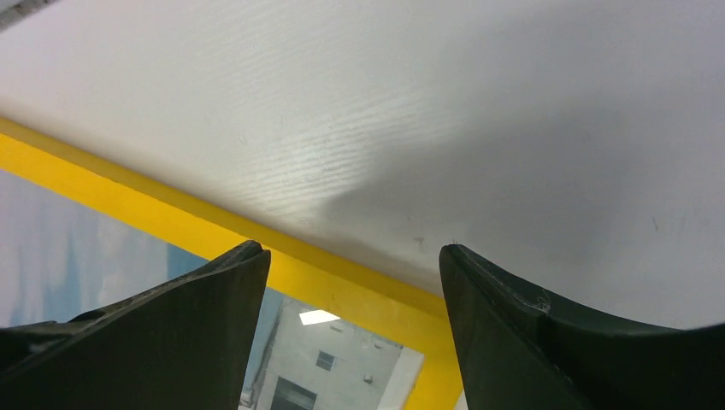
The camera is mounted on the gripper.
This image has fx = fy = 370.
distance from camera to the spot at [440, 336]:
16.2 cm
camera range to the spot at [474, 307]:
10.8 cm
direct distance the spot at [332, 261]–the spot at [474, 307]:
7.8 cm
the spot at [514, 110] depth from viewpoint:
15.3 cm
